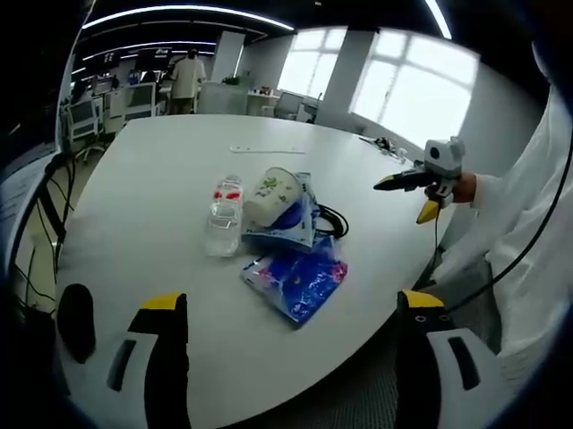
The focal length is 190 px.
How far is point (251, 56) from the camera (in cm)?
465.2
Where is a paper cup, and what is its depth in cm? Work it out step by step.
Position in the image: (279, 189)
Edge pixels: (249, 218), (293, 174)
Span in the image = sqrt((293 - 249)**2 + (218 - 174)**2) = 62 px
True span ~ 10.0 cm
Distance from the camera = focal length * true span / span in the image = 190 * 10.0 / 62 = 30.6 cm
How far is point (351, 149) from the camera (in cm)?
102.9
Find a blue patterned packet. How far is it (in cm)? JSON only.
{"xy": [297, 281], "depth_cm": 24.1}
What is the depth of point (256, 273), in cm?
23.6
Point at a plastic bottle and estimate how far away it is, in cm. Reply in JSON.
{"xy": [224, 221], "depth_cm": 24.4}
